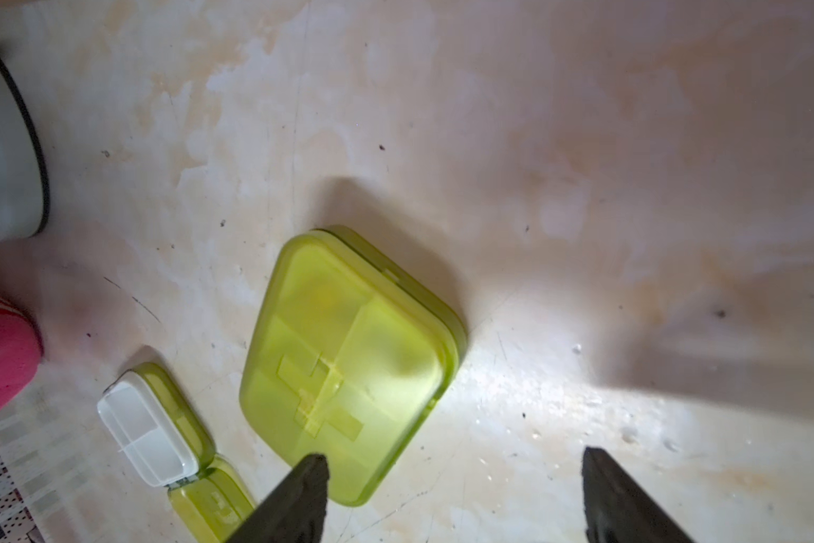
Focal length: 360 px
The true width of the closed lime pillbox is 69 mm.
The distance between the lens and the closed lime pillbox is 120 mm.
